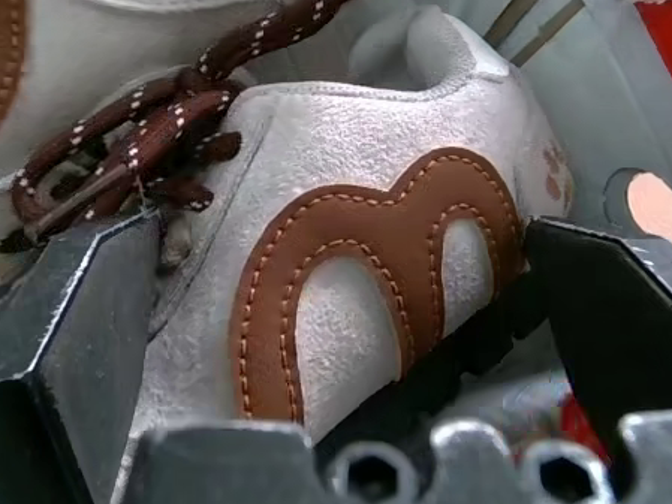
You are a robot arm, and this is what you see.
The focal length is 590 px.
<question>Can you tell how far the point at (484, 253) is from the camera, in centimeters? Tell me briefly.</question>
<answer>The point at (484, 253) appears at a camera distance of 11.1 cm.</answer>
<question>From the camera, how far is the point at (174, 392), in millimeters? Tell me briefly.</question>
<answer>The point at (174, 392) lies at roughly 96 mm from the camera.</answer>
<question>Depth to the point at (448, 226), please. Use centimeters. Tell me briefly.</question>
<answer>From the lens, the point at (448, 226) is about 10.7 cm away.</answer>
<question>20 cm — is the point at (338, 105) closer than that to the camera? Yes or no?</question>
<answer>yes</answer>
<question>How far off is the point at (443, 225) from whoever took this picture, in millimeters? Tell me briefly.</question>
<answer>The depth of the point at (443, 225) is 107 mm.</answer>
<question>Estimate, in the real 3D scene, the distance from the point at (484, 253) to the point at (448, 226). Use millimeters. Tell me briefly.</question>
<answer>The estimated distance from the point at (448, 226) to the point at (484, 253) is 9 mm.</answer>
